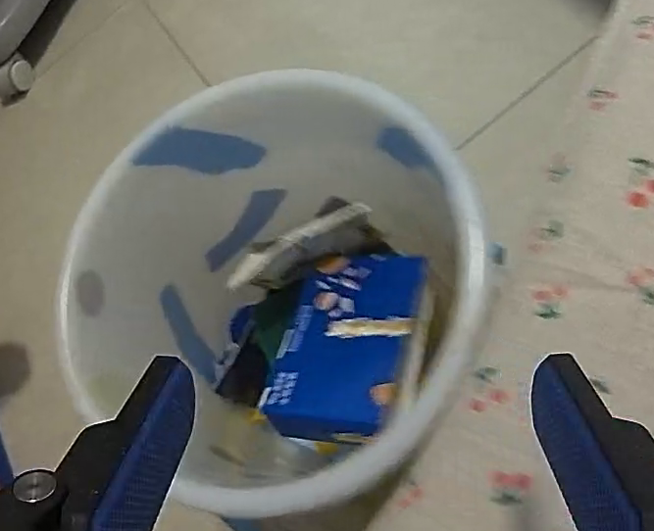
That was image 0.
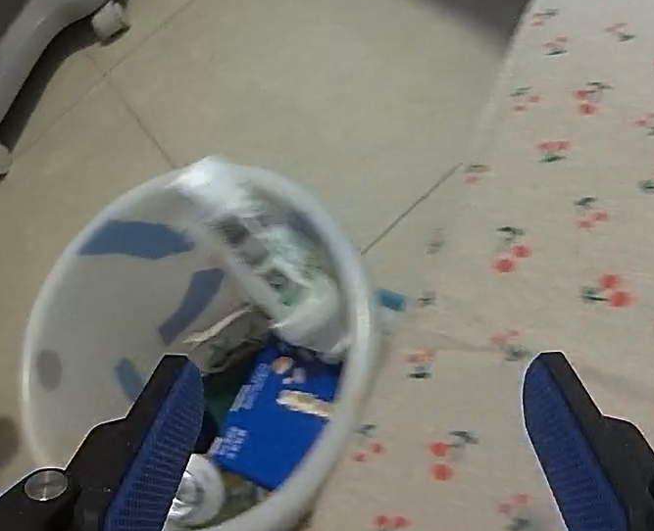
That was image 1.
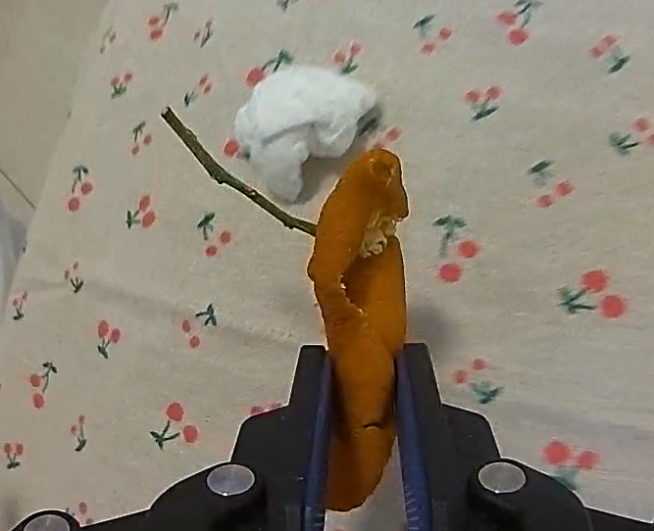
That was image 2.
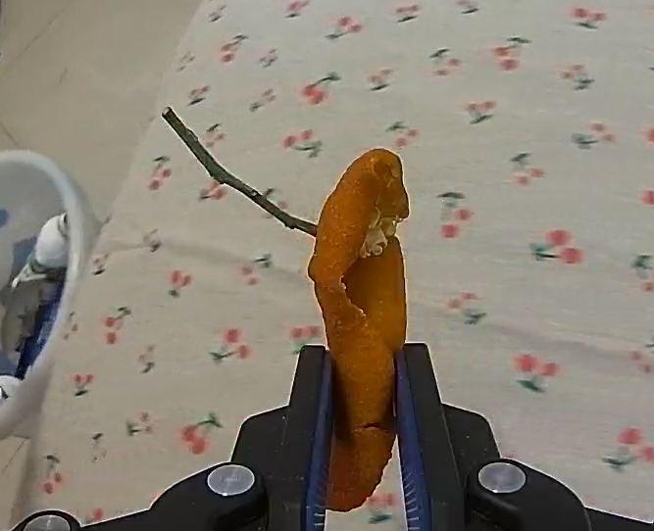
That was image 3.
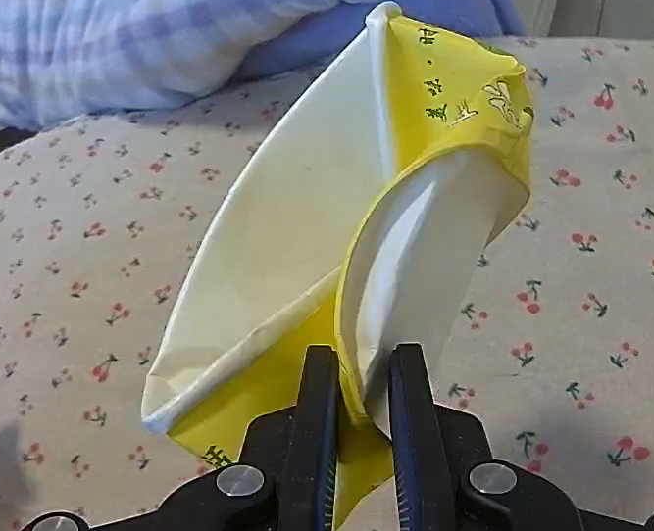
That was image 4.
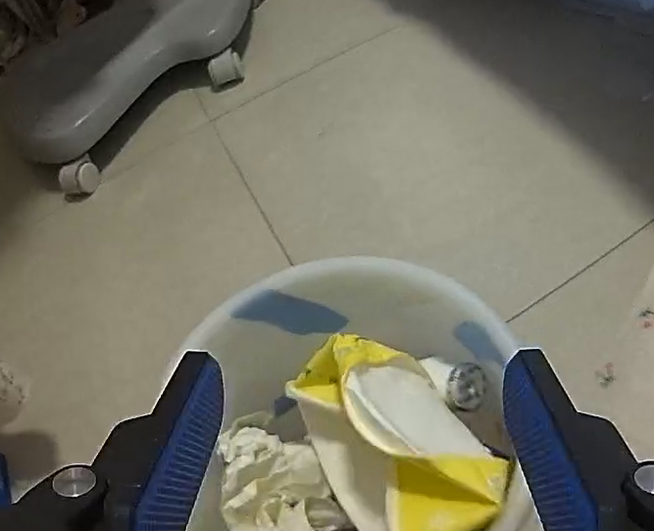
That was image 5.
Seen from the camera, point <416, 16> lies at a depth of 993 mm.
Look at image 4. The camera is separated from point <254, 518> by 76 mm.
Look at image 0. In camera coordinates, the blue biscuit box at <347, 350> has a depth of 271 mm.
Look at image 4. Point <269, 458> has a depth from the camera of 88 mm.
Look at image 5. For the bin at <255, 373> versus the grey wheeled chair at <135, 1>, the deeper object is the grey wheeled chair.
